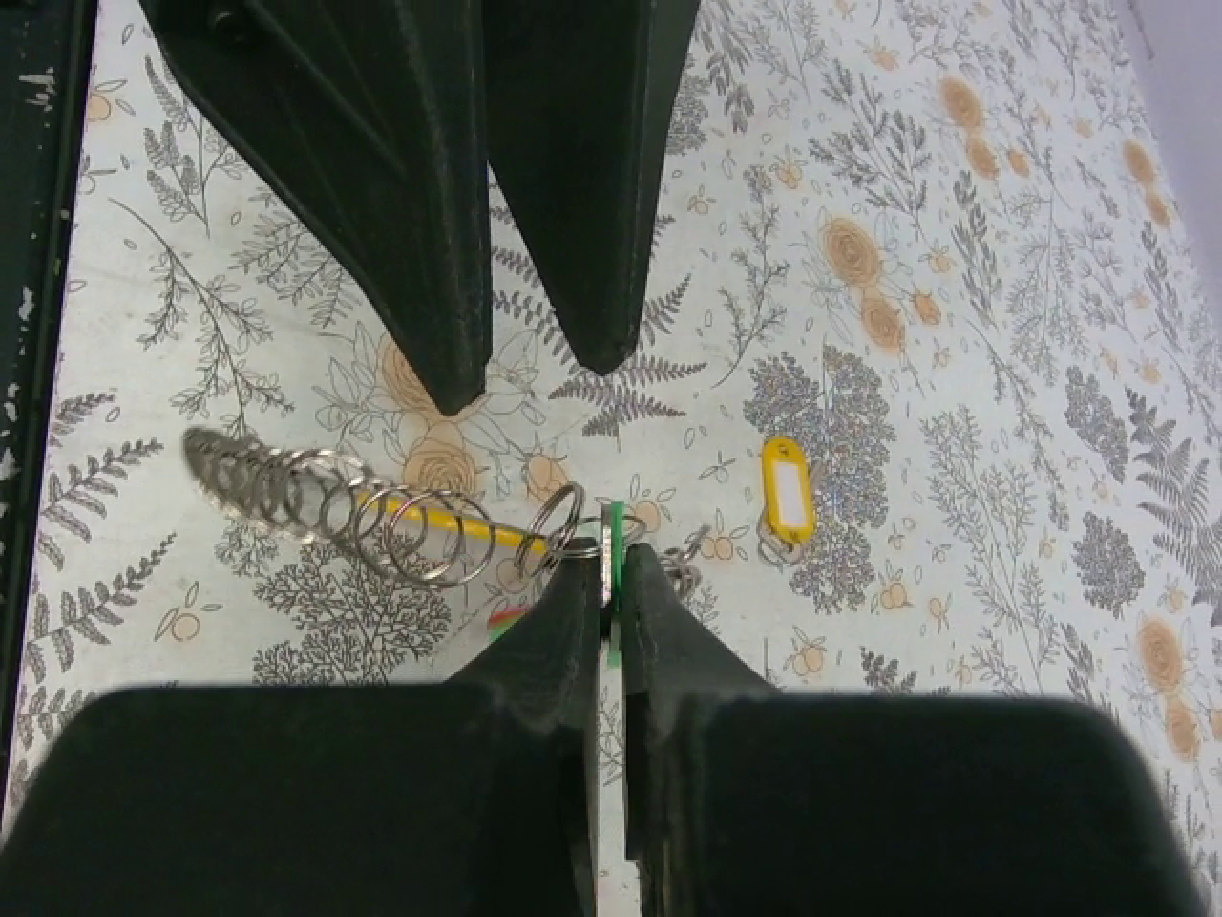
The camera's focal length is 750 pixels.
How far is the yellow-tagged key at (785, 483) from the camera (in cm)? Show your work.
Real size ≈ 4.8 cm
Endpoints: (778, 437), (796, 543)
Apparent size = √((796 − 778)² + (543 − 437)²) = 108 px
Distance from the camera = focal length × real size ÷ apparent size = 750 × 4.8 ÷ 108 = 33.3 cm
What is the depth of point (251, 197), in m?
0.258
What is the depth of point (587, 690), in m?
0.076
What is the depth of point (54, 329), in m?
0.221
